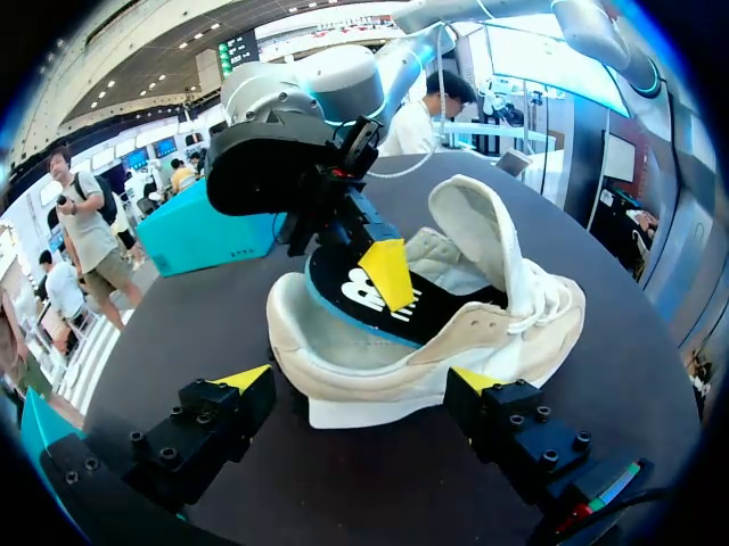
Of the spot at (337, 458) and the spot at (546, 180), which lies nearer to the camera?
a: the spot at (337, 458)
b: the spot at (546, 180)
a: the spot at (337, 458)

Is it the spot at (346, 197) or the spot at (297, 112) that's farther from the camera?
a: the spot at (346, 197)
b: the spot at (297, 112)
b: the spot at (297, 112)

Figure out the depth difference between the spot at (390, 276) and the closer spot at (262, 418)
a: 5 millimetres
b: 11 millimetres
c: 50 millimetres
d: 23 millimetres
c: 50 millimetres

